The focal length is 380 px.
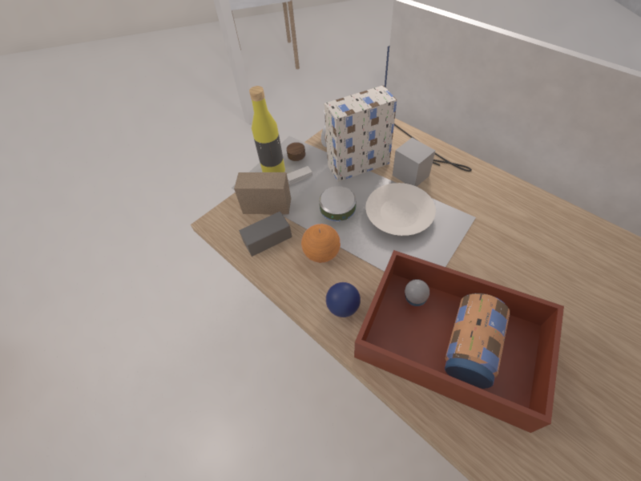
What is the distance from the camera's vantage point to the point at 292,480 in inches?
47.71

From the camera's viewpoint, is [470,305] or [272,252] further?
[272,252]

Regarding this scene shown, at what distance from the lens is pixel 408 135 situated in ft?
3.39

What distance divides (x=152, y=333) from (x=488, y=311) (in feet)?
4.41

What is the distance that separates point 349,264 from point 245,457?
863 mm

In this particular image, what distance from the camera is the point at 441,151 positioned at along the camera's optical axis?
39.11 inches

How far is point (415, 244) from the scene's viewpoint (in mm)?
824

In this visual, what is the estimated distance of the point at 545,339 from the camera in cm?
65.1

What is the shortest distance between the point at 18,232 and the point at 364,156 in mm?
1904

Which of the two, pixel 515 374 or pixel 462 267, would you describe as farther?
pixel 462 267

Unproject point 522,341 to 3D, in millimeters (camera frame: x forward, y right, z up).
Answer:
(683, 363, -182)

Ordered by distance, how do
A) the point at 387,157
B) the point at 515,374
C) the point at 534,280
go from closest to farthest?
the point at 515,374, the point at 534,280, the point at 387,157

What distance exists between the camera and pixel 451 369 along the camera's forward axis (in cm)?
61.8

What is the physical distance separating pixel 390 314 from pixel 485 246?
26.7 centimetres

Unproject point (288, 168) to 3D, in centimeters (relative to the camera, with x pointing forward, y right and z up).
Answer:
(98.7, -8.2, 18.6)

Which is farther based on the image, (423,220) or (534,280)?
(423,220)

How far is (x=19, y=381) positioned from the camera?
4.776 feet

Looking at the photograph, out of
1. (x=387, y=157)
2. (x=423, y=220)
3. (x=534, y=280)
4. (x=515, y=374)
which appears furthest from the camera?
(x=387, y=157)

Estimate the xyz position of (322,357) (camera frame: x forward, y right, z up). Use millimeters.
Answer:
(1437, 8, -444)

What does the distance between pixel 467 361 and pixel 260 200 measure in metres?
0.53

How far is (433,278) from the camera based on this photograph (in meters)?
0.73

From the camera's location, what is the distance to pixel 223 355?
1.47m

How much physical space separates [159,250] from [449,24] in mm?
1485
